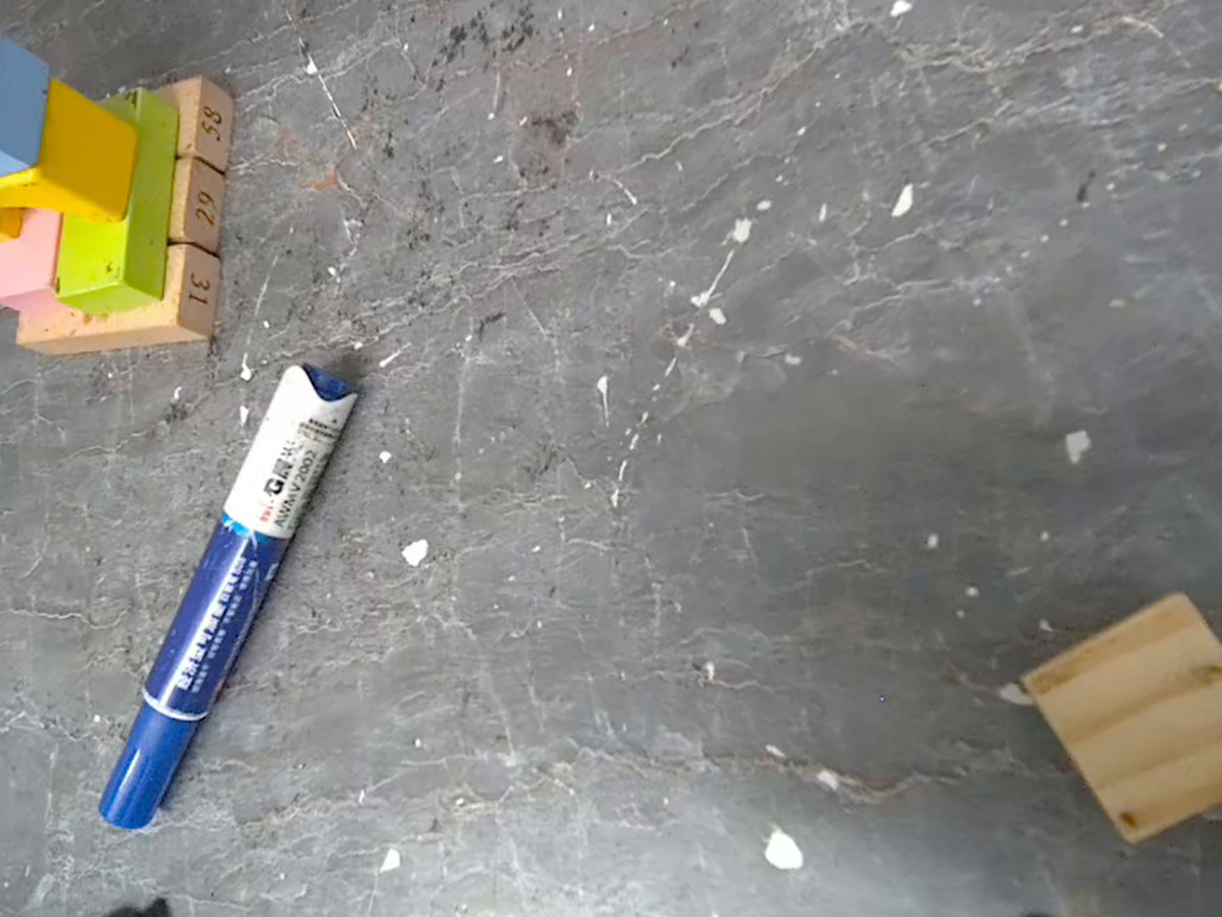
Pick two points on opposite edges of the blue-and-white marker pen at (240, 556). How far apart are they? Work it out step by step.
Actual size ≈ 12.8 cm
Edge pixels: (116, 825), (325, 374)
Apparent size = sqrt((325 - 116)^2 + (825 - 374)^2) = 497 px
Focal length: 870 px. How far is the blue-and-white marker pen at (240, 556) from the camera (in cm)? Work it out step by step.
Distance = focal length * actual size / apparent size = 870 * 12.8 / 497 = 22.4 cm
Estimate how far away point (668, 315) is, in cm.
21.3
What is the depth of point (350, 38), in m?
0.27
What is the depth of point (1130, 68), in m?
0.18
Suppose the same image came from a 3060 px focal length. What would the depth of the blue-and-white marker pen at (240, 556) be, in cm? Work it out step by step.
Distance = focal length * actual size / apparent size = 3060 * 12.8 / 497 = 78.8 cm
